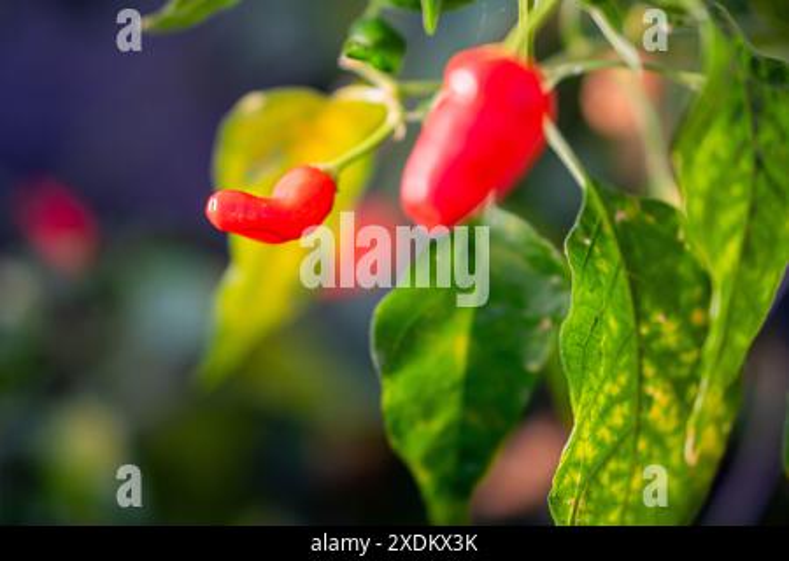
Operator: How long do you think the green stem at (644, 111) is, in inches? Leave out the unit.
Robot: 1.5
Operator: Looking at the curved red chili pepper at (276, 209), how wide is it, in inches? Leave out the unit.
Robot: 0.3
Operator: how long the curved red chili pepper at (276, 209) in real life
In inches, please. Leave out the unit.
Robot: 0.7
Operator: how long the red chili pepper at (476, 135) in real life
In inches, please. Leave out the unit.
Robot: 1.1
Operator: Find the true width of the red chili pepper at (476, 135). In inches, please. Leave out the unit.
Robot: 0.6
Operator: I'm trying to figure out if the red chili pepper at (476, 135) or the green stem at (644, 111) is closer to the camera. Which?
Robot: red chili pepper
